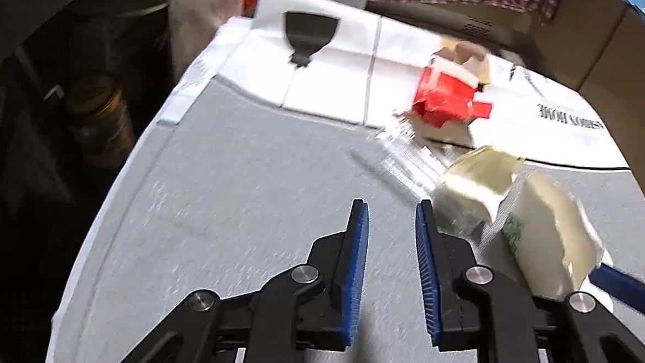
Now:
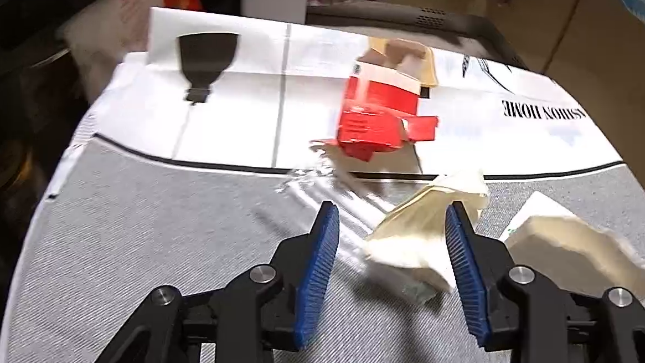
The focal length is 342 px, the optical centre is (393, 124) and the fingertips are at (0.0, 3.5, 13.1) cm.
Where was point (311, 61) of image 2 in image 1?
[395, 49]
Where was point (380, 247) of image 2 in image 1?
[450, 179]
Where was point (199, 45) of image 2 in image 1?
[303, 21]
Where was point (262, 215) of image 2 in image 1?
[355, 156]
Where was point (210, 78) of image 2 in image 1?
[312, 49]
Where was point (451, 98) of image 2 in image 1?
[498, 96]
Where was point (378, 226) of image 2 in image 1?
[443, 174]
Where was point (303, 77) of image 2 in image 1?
[387, 60]
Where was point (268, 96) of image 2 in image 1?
[357, 71]
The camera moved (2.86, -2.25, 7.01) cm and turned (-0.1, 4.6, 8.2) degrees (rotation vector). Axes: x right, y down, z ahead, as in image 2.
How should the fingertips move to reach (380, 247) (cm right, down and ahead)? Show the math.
In image 1: (450, 179)
Lens distortion: small
Without the rotation = (450, 179) rotated by (0.1, -4.6, -8.2) degrees = (429, 171)
Shift in y = 171 - 247 = -76 px
Pixels from centre = 171 - 124 = 47 px
Depth = (focal length * move down - pixels from centre * move ahead) / shift = (342 * (-2.25) - 47 * 7.01) / (-76) = (-769.5 - 329.47) / (-76) = -1098.97 / (-76) = 14.5 cm
Right of the camera ~ -0.6 cm
Down from the camera ~ 5.5 cm
From the fingertips = (right, down, depth) - fingertips = (-0.6, 5.5, 14.5) - (0.0, 3.5, 13.1) = (-0.6, 2.0, 1.4) cm
Between the fingers? no
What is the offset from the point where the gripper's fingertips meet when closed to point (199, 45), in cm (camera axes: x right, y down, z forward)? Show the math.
In image 1: (303, 21)
Lens distortion: too large to triangulate
Depth by eye ~ 23.6 cm
Right of the camera ~ -15.5 cm
Down from the camera ~ -6.3 cm
From the fingertips = (right, down, depth) - fingertips = (-15.5, -6.3, 23.6) - (0.0, 3.5, 13.1) = (-15.5, -9.8, 10.5) cm
Between the fingers? no
